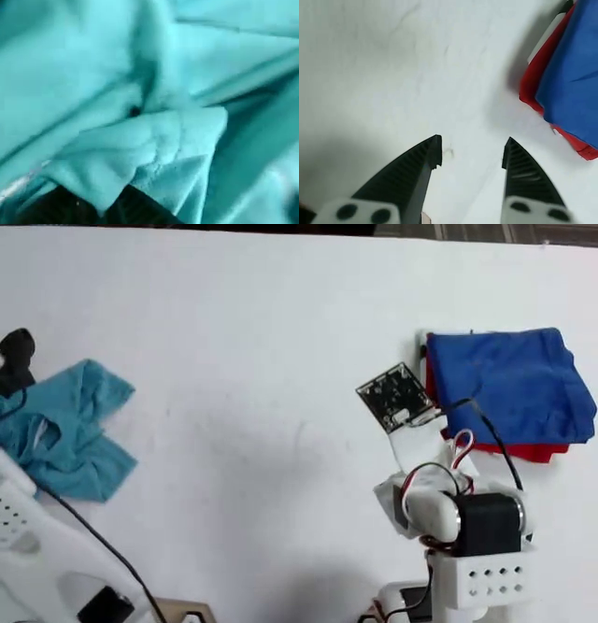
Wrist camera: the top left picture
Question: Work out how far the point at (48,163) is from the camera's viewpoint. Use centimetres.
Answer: 11.9

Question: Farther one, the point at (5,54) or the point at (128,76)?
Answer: point at (128,76)

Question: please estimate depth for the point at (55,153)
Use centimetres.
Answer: 12.0

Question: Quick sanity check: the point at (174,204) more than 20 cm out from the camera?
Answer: Nope

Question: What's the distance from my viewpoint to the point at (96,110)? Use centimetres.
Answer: 12.3

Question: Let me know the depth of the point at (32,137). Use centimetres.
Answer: 11.8

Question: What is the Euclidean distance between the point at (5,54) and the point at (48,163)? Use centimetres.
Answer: 3.9

